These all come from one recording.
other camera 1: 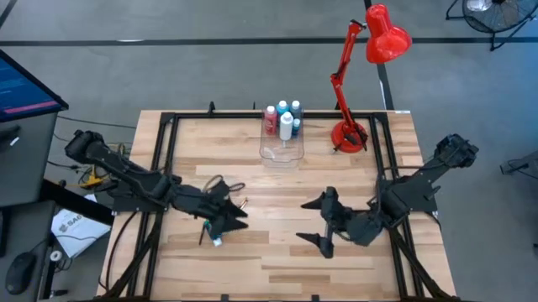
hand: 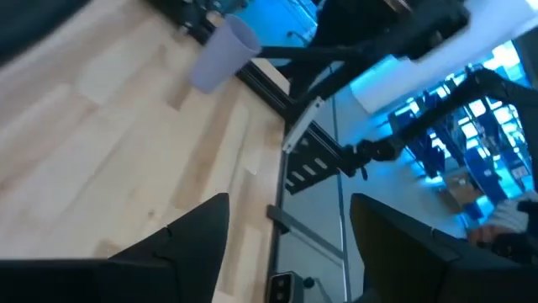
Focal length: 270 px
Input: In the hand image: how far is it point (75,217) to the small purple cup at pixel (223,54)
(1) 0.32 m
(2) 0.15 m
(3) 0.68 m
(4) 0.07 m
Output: 1
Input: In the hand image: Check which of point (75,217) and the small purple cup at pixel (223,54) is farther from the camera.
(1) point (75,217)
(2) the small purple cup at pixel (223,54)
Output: 2
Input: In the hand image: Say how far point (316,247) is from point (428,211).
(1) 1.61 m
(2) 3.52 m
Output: 2
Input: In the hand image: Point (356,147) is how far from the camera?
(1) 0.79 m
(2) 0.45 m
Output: 1
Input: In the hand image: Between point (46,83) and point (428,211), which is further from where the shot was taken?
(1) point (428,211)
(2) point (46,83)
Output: 1
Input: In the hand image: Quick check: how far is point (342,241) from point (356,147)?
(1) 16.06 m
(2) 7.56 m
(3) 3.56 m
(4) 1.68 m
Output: 4
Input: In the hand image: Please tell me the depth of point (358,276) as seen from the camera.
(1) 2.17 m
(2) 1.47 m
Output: 1
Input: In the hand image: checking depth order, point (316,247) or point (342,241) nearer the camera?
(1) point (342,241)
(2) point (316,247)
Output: 2
